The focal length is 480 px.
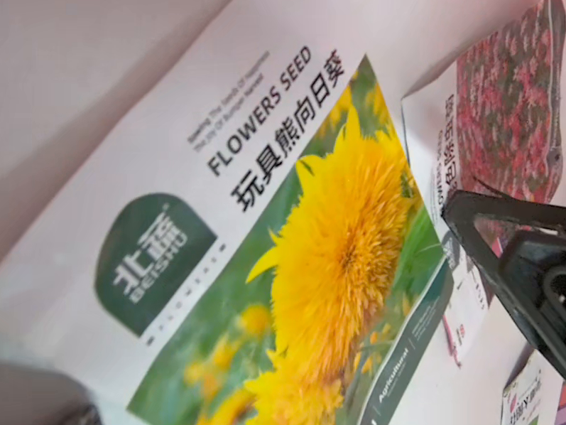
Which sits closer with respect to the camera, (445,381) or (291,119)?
(291,119)

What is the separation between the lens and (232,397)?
0.446 feet

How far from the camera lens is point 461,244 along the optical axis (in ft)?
0.748

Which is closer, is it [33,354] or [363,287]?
[33,354]

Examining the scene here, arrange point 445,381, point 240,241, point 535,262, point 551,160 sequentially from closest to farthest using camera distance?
point 240,241, point 535,262, point 445,381, point 551,160

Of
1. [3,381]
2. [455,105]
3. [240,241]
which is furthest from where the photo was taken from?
[455,105]

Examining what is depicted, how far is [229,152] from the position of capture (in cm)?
11.7

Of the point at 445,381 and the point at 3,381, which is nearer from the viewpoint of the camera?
the point at 3,381

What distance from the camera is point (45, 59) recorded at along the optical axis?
8.3cm

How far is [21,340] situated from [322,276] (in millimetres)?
89

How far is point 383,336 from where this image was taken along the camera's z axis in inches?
7.86

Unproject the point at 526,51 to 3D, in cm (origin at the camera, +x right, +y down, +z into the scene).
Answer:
(14.4, -8.9, 26.0)

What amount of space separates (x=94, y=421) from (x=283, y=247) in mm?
59

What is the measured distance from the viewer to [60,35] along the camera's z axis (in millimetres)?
84

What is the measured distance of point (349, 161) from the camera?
6.10 inches

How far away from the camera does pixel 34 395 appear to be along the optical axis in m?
0.096

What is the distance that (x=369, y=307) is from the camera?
7.38 inches

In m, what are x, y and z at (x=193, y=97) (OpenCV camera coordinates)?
(-0.019, -0.024, 0.106)

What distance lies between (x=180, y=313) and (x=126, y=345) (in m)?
0.013

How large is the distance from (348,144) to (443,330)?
136 mm

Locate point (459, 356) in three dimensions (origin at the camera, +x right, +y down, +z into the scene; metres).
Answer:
(0.102, 0.076, 0.274)

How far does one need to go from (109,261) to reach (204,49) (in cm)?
4.6

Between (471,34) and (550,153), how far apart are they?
183 mm
